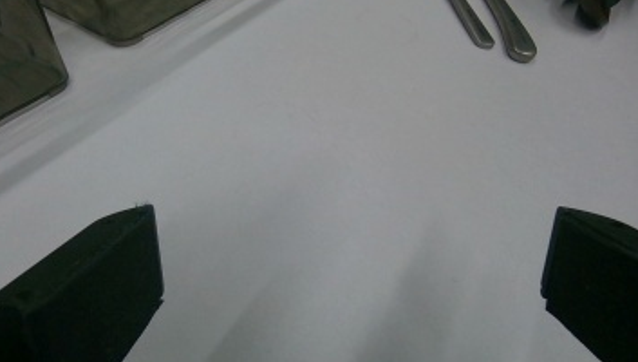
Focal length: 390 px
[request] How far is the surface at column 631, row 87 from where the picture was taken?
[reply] 247 mm
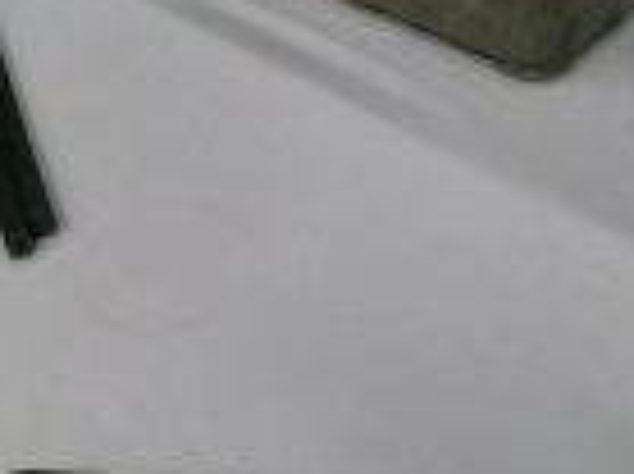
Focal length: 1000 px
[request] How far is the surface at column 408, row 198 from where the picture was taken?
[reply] 224 mm
